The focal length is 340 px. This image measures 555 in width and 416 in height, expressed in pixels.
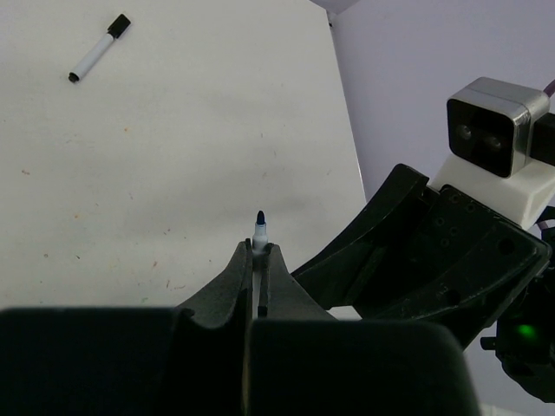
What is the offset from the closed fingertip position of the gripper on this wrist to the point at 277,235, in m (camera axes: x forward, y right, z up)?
(0.374, 0.007, -0.021)

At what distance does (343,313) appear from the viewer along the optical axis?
1.877 feet

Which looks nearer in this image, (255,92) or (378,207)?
(378,207)

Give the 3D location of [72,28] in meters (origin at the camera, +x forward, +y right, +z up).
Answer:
(0.342, -0.208, 0.186)

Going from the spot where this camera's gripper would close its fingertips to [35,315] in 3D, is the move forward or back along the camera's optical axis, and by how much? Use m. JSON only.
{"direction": "back", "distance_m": 0.114}

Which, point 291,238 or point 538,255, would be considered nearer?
point 538,255

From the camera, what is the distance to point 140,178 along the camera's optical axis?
37.5cm

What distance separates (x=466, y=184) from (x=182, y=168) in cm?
31.9

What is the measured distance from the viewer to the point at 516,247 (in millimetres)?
151

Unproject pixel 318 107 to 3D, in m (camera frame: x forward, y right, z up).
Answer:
(0.666, 0.083, 0.203)

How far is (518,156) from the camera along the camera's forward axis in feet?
0.548

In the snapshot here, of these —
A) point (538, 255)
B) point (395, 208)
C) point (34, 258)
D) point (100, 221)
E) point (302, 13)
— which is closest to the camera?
point (538, 255)

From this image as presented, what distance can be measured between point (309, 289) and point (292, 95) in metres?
0.483

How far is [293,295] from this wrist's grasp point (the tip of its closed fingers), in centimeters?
6.1

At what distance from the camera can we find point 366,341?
0.034 m

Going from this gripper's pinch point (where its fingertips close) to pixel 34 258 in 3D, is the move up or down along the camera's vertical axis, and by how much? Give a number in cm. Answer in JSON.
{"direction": "down", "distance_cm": 2.4}

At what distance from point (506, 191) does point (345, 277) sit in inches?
3.86

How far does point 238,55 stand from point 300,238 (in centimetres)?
30.4

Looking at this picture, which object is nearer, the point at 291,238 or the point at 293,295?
the point at 293,295

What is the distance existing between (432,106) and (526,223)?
59.3 centimetres

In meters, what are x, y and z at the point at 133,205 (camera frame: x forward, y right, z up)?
(0.364, -0.154, 0.005)

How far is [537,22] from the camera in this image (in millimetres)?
567

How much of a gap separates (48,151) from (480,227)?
351 mm

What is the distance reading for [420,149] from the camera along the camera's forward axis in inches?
28.17

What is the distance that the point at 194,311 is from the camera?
0.076m

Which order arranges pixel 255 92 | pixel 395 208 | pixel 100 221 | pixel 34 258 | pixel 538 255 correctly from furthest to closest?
pixel 255 92 > pixel 100 221 > pixel 34 258 > pixel 395 208 > pixel 538 255

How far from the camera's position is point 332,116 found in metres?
0.701
